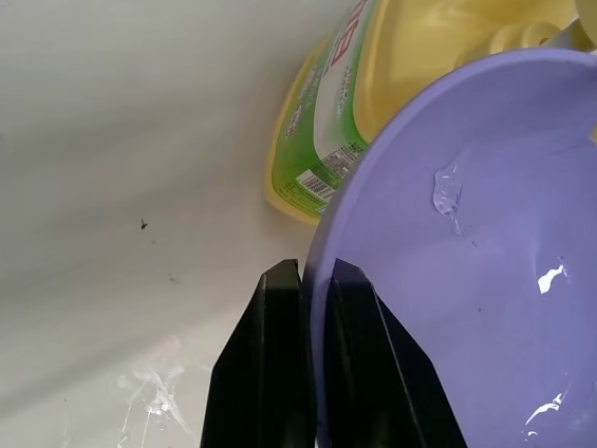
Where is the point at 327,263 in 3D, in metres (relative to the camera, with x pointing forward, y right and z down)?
(0.077, 0.005, 0.007)

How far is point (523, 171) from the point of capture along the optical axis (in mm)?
131

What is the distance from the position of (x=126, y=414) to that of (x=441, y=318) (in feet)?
0.665

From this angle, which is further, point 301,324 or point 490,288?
point 490,288

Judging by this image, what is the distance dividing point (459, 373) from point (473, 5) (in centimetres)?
12.5

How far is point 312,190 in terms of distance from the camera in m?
0.223

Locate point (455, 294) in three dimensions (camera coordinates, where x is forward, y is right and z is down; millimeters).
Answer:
(133, 50, 22)

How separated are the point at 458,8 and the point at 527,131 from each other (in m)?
0.058

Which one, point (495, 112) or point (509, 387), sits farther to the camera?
point (509, 387)

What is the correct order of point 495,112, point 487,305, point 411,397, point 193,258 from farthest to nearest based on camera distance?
point 193,258
point 487,305
point 495,112
point 411,397

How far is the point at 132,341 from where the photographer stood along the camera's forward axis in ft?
0.817

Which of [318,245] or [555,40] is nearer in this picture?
[318,245]

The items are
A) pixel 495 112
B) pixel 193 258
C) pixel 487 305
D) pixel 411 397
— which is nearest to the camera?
pixel 411 397

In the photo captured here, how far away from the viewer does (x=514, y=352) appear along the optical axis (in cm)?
13.8

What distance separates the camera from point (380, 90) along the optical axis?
0.518ft

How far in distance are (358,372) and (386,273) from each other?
0.064 metres

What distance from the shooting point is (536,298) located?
141 millimetres

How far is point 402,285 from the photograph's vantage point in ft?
0.416

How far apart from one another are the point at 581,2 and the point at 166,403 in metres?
0.266

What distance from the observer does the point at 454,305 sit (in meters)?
0.133

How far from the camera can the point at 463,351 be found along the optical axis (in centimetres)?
13.3

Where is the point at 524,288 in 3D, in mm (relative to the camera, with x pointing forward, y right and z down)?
(140, 76, 22)

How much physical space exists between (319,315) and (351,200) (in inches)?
0.87
